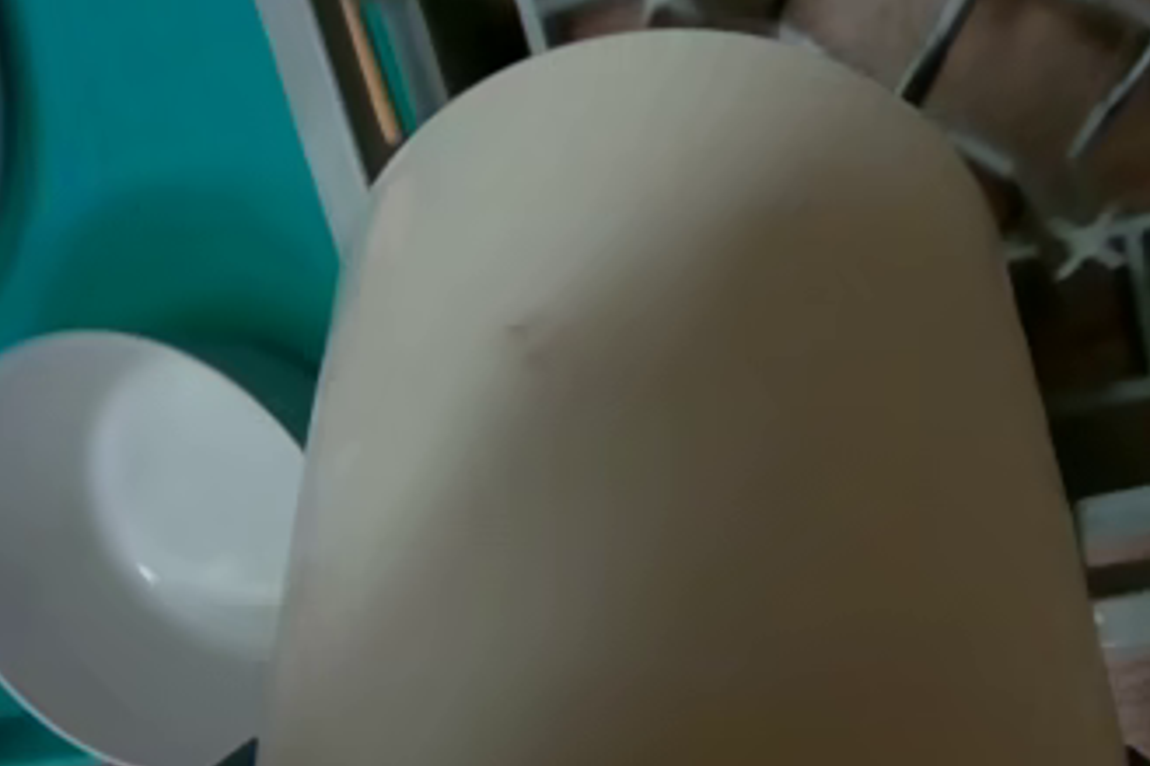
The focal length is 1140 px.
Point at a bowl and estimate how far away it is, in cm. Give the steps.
Location: (110, 466)
Endpoints: (70, 736), (139, 339)
Apparent span = sqrt((139 - 70)^2 + (736 - 339)^2) = 403 px
Physical span ≈ 10.6 cm
Depth = focal length * physical span / apparent span = 1140 * 10.6 / 403 = 30.0 cm
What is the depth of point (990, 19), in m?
0.244
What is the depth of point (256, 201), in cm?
29.5
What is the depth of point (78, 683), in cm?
30.1
